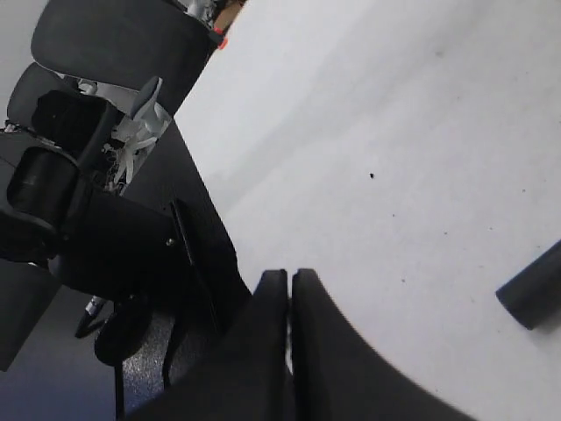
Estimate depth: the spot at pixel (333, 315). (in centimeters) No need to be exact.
Approx. 9 cm.

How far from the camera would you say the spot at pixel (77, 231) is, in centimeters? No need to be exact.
Approx. 37 cm.

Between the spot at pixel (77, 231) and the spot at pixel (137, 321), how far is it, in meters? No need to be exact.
Approx. 0.10 m.

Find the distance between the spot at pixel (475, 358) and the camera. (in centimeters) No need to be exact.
Approx. 17 cm.

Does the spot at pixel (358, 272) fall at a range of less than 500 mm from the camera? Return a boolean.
True

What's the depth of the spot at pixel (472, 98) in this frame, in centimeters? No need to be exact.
Approx. 23 cm.

